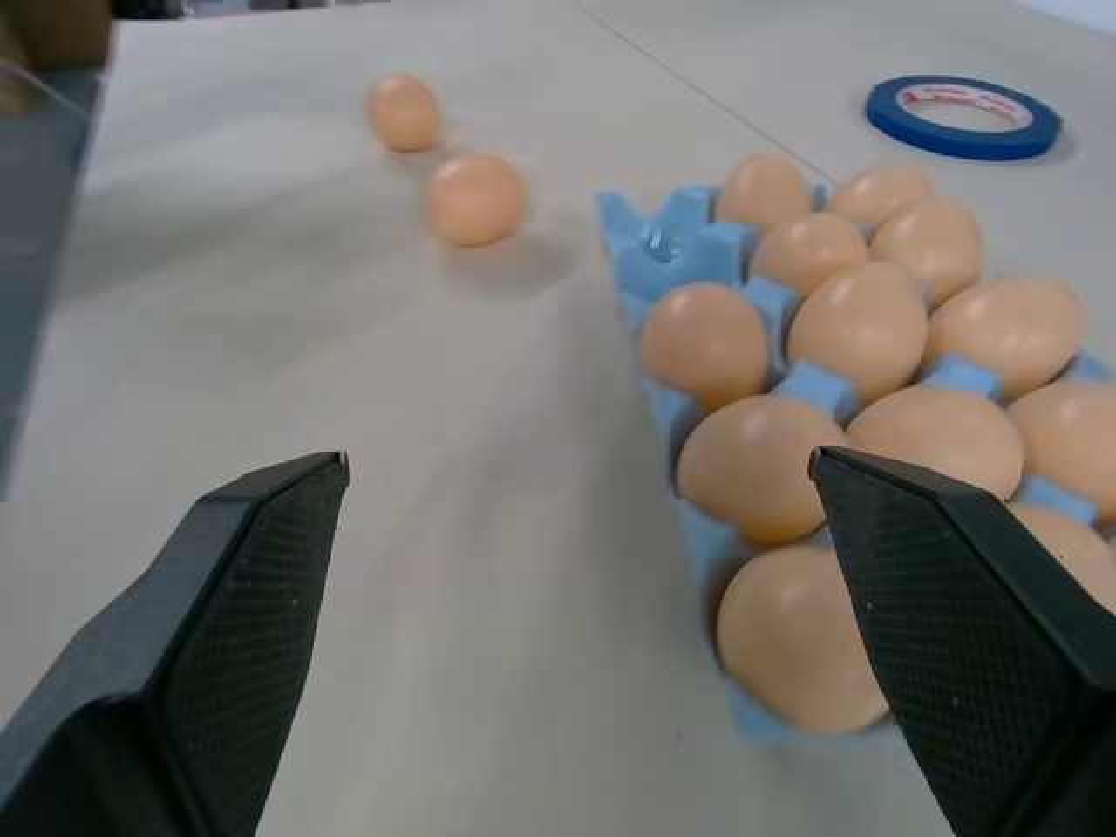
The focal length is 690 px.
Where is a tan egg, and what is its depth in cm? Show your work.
Location: (764, 646)
Edges: (761, 555), (821, 733)
Span in the image = sqrt((821 - 761)^2 + (733 - 555)^2) = 188 px
Real span: about 4.3 cm
Depth = focal length * real span / span in the image = 690 * 4.3 / 188 = 15.8 cm
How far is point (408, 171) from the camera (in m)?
0.398
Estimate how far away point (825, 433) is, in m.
0.196
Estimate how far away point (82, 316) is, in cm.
30.1
